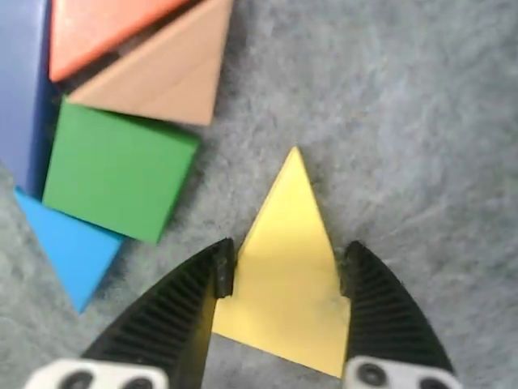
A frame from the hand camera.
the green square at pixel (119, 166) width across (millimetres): 36
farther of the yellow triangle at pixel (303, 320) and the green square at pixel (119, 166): yellow triangle
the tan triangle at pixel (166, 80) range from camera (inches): 4
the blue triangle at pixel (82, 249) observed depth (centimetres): 12
